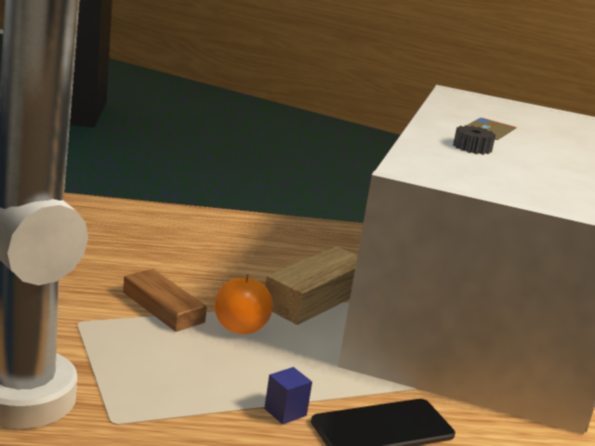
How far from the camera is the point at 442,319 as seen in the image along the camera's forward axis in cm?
105.8

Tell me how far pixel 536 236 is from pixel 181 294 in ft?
1.470

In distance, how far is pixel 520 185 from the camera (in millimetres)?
1058

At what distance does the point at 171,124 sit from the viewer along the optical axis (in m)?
4.243

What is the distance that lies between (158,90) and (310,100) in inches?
30.28

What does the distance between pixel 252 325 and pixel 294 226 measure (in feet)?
1.268

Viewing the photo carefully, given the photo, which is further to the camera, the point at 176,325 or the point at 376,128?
the point at 376,128

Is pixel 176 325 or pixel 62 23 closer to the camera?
pixel 62 23

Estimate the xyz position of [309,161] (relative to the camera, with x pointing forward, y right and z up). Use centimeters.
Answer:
(404.1, 5.0, 26.8)

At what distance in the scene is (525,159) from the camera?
1.152m

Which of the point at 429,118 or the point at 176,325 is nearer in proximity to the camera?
the point at 176,325

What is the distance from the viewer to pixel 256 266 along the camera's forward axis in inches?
52.91

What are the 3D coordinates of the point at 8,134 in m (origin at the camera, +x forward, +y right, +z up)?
(0.836, -0.259, 0.080)

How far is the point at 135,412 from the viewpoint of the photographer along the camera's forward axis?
0.982 metres

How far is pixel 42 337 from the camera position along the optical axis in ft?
3.025

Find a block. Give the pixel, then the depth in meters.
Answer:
[165,299], 1.159 meters

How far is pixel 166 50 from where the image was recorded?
5007 millimetres

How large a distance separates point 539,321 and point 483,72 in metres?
3.439

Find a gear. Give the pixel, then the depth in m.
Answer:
(474, 139), 1.139 m
